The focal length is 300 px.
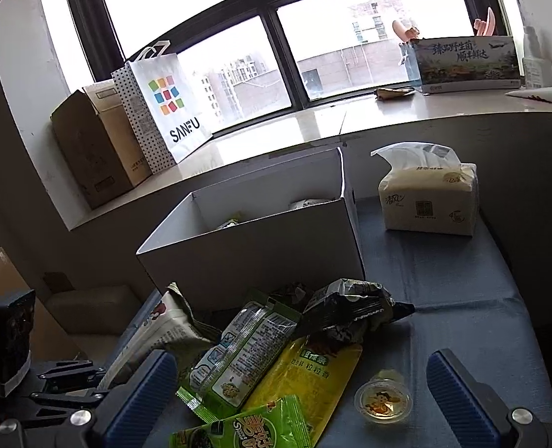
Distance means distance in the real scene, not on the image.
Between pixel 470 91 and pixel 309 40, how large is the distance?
1.901 ft

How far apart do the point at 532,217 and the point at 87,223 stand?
1176 millimetres

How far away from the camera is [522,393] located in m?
0.16

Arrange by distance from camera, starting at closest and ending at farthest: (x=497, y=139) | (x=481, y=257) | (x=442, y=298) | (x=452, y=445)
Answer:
(x=452, y=445) → (x=442, y=298) → (x=481, y=257) → (x=497, y=139)

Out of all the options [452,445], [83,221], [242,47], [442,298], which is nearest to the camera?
[452,445]

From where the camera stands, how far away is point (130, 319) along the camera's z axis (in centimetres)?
89.4

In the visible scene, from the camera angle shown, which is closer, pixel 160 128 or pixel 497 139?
pixel 497 139

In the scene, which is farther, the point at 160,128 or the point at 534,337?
the point at 160,128

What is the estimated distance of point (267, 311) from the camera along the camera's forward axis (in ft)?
1.04

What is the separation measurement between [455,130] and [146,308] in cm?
63.5

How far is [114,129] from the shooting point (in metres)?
0.84

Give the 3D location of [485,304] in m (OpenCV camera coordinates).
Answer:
(0.220, 0.078, 0.255)

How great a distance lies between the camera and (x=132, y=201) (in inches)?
28.76

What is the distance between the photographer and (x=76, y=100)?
0.76 metres

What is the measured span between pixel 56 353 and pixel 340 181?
3.238 feet

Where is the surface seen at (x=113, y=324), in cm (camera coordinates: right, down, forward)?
(-58.0, 33.2, 91.4)

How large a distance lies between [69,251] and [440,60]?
4.372 ft

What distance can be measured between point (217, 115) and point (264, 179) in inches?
30.89

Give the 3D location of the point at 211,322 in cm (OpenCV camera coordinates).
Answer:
(-9.1, 13.4, 39.6)

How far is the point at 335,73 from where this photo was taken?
3.230 feet

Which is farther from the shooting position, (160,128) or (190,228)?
(160,128)

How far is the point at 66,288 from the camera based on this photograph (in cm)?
109.7

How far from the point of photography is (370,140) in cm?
51.2
